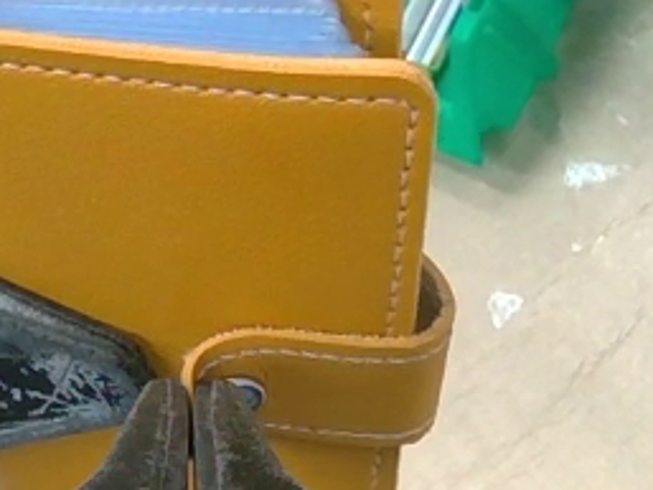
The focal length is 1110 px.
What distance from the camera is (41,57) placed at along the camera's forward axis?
0.123 metres

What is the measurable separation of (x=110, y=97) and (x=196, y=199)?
16 millimetres

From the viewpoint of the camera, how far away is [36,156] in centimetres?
13.2

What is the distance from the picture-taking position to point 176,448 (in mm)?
115

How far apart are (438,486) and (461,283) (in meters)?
0.096

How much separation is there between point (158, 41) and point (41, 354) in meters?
0.048

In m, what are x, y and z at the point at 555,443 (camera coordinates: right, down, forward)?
(0.096, 0.085, 0.484)

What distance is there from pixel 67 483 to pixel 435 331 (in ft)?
0.239

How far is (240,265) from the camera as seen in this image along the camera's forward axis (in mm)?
138

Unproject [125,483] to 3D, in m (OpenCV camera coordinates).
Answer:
(-0.019, 0.022, 0.101)

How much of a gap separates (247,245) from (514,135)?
1.366 feet

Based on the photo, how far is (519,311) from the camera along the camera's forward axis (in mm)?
511

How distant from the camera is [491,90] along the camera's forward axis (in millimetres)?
505

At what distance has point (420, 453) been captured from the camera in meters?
0.517

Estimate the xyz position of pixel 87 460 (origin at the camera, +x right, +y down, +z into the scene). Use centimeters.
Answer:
(-3.9, 3.5, 17.4)

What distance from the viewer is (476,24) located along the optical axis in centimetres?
46.9

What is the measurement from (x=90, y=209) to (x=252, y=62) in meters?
0.031

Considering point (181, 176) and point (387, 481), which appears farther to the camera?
point (387, 481)

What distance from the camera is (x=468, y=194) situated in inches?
21.35
